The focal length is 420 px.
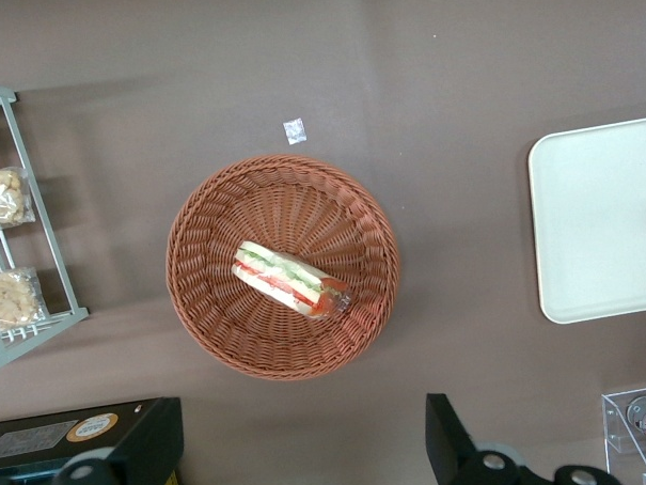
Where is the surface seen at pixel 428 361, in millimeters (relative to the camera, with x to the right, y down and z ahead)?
(154, 174, 597)

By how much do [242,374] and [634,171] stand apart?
61.5 cm

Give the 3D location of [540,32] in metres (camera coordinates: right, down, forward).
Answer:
(0.281, -0.270, 0.529)

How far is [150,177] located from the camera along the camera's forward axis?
570 mm

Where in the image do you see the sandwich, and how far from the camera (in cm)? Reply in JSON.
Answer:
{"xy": [288, 279], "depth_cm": 48.3}

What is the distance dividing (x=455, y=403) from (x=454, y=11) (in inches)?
21.33

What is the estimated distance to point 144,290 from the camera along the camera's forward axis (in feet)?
1.95

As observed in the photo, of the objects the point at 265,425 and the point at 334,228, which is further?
the point at 265,425

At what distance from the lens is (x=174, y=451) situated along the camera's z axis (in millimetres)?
139

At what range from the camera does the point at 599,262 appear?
566 mm

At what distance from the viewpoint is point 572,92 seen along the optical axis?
1.765 feet

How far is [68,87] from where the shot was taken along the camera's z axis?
0.56 metres

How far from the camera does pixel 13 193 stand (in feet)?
1.62

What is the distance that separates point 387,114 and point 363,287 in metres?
0.23

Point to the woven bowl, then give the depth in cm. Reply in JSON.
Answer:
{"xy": [202, 309], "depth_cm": 56.1}

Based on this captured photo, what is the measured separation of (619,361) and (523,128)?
0.37 meters

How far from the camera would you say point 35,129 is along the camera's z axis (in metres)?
0.56

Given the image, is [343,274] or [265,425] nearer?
[343,274]
